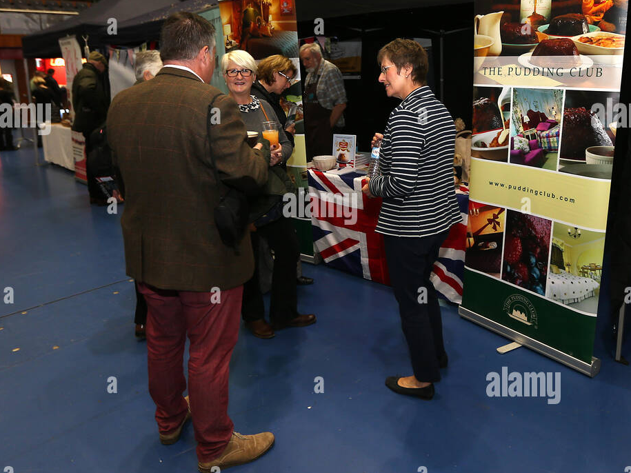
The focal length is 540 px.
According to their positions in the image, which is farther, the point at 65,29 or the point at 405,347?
the point at 65,29

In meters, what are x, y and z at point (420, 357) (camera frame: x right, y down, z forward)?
(0.46, 0.53, 2.35)

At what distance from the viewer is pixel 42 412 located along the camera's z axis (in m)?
2.43

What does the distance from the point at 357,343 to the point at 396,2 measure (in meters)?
2.39

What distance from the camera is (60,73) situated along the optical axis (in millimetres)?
18282

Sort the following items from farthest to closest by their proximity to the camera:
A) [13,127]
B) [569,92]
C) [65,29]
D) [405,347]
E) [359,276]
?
1. [13,127]
2. [65,29]
3. [359,276]
4. [405,347]
5. [569,92]

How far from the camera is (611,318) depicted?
9.08ft

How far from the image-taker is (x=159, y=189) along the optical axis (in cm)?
168

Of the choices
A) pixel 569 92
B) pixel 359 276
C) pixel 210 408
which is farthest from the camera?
pixel 359 276

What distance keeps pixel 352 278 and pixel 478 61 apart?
5.59 ft

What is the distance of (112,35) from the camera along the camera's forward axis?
6.06 meters

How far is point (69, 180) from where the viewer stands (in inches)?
308

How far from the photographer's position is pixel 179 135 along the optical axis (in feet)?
5.29

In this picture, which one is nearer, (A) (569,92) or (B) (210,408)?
(B) (210,408)

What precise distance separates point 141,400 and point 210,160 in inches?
54.9

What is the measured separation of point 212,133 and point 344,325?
1.80 m

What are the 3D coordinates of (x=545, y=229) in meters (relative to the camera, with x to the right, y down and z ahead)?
(1.10, -0.03, 2.58)

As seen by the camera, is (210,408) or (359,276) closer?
(210,408)

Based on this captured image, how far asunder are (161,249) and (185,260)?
83mm

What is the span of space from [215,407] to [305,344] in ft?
3.53

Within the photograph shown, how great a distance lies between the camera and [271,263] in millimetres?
3463

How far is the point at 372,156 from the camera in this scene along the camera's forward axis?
107 inches

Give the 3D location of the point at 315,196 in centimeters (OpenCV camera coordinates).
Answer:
(0, -29, 394)
